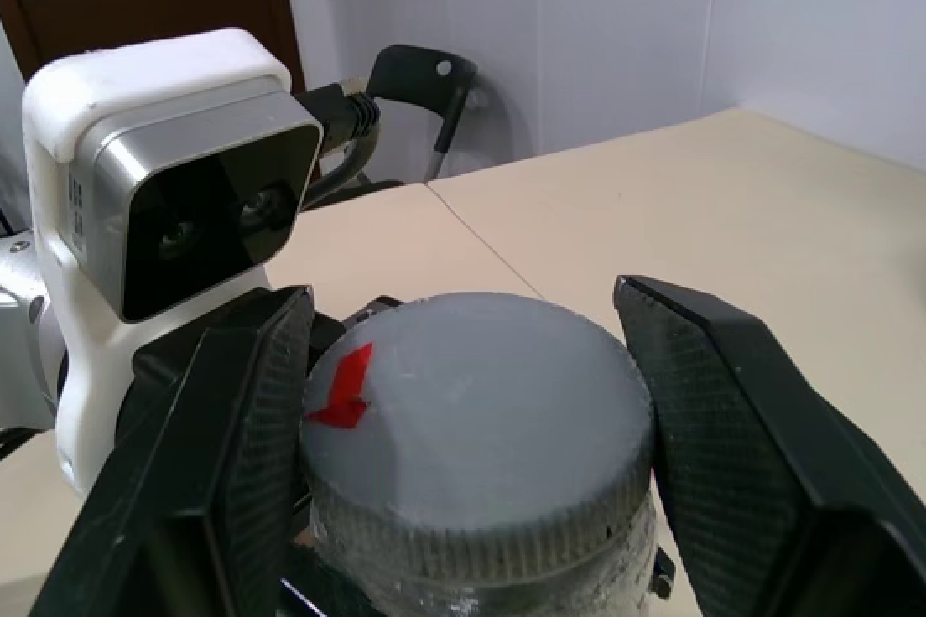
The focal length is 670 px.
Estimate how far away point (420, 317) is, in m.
0.102
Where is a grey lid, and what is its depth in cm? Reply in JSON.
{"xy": [494, 461], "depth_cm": 7.8}
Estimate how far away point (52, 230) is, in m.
0.120
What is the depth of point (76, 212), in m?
0.115
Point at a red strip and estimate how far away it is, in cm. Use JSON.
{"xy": [344, 411], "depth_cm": 8.8}
